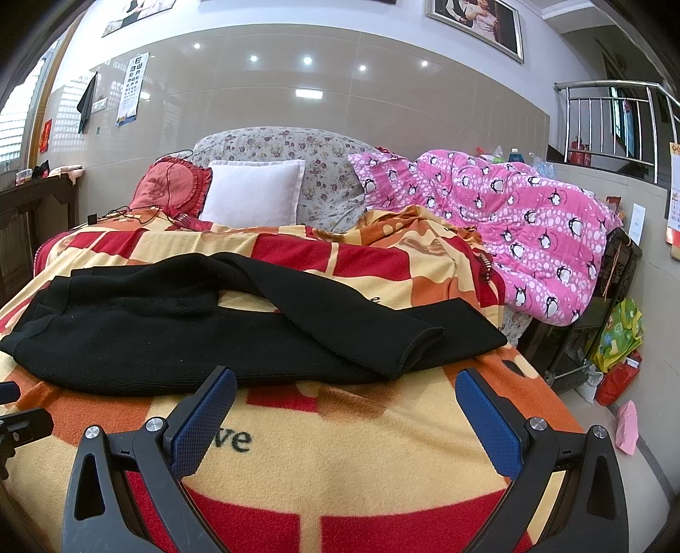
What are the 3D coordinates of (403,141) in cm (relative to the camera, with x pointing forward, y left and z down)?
(128.6, -33.3, -85.8)

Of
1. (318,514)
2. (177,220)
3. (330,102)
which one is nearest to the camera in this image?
(318,514)

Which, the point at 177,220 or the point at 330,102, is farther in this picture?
the point at 330,102

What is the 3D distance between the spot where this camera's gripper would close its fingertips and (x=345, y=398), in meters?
0.072

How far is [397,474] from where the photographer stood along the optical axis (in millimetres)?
136

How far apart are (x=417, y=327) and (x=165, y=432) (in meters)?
0.228

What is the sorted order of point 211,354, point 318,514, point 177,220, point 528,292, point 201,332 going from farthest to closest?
point 177,220
point 528,292
point 201,332
point 211,354
point 318,514

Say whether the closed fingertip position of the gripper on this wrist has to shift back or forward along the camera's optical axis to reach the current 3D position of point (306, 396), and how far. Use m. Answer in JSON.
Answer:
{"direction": "forward", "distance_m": 0.062}

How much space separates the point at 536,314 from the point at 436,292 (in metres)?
0.372

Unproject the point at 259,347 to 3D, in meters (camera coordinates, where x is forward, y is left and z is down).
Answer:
(0.219, 0.076, 0.049)

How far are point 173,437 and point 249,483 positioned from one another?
0.093 m

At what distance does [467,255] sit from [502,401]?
56.3cm

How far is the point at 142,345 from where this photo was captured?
183 millimetres

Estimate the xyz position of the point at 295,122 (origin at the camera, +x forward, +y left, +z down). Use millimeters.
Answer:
(1159, 265, -904)

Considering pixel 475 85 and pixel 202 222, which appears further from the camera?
pixel 475 85

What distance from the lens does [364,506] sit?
0.114 meters

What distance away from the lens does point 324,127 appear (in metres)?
1.197

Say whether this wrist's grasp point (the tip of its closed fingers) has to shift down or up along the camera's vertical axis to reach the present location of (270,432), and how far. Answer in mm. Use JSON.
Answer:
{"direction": "down", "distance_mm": 59}

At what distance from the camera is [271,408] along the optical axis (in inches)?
6.90

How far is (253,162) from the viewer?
2.948 ft

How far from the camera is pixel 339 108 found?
1.163 m

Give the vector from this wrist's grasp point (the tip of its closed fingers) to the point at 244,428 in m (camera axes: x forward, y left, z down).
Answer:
(0.024, 0.071, 0.057)

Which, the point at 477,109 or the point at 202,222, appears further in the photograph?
the point at 477,109

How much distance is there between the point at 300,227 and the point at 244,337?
0.605 metres

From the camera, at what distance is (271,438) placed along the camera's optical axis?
0.151m

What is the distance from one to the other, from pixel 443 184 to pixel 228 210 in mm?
958

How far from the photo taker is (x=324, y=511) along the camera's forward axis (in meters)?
0.109
